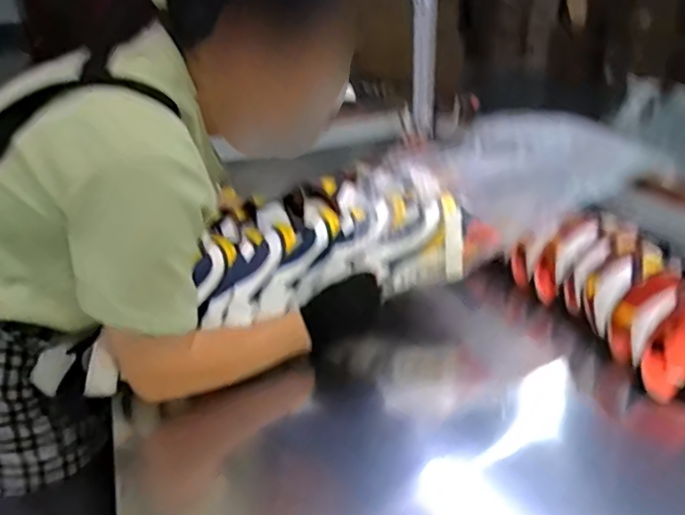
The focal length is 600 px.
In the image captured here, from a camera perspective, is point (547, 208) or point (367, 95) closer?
point (547, 208)

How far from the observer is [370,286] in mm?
800

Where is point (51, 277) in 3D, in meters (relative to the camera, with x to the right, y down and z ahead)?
(-0.329, 0.023, 0.680)

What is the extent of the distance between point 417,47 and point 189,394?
1061 mm

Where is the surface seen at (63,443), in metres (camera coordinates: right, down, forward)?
(-0.377, 0.251, 0.799)

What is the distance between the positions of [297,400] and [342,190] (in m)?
0.33

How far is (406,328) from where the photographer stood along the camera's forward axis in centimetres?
92.7

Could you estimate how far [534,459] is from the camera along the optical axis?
0.89 metres

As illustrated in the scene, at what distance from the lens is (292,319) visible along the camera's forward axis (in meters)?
0.79

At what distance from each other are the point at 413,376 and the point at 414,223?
255 millimetres

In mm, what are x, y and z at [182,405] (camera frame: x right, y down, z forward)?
(-206, 191, 761)

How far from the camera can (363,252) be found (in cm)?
83.9

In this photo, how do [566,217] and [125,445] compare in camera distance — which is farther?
[566,217]

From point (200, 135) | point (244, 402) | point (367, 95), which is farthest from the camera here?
point (367, 95)

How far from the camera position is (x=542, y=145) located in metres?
1.01

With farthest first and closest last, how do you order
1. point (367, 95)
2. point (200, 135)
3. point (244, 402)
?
point (367, 95) → point (244, 402) → point (200, 135)

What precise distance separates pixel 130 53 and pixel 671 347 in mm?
737

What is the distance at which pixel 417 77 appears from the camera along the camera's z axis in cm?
148.6

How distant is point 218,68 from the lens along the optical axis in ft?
2.46

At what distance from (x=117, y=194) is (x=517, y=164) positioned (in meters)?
0.63

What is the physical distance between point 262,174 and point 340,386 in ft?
2.13

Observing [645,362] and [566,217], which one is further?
[566,217]

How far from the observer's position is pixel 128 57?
673mm
